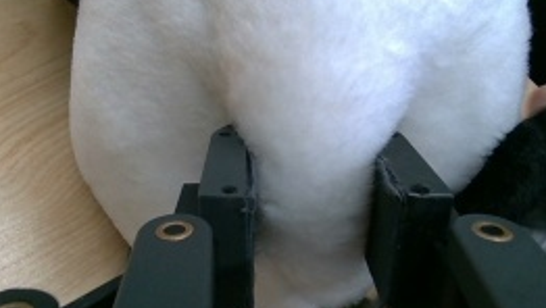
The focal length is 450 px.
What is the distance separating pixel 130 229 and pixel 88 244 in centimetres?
1.8

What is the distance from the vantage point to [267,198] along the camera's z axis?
0.096 meters

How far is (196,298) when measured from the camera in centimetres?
5.6

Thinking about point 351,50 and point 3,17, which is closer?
point 351,50

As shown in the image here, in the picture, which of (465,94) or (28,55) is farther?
(28,55)

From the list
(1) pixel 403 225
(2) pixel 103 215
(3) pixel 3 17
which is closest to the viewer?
(1) pixel 403 225

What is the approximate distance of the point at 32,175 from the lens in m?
0.145

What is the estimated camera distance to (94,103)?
0.374 feet

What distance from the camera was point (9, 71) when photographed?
16.1 cm

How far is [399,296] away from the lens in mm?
84

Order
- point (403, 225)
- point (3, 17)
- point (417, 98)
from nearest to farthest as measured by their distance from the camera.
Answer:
point (403, 225) → point (417, 98) → point (3, 17)

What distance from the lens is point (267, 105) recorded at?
0.090 meters

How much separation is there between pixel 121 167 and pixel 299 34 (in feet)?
0.202

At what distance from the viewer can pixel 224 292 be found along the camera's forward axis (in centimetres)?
8.2

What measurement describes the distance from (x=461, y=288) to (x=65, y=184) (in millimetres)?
129

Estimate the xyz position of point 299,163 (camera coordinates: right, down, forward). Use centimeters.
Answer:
(0.5, 0.2, 9.1)

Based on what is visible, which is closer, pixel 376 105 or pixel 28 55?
pixel 376 105

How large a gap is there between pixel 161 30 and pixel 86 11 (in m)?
0.024

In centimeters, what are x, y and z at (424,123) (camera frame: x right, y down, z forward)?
(3.5, -0.7, 10.7)

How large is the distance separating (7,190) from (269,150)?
96 millimetres

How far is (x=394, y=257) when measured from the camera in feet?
0.265

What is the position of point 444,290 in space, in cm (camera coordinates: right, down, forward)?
(2.8, 2.2, 7.4)
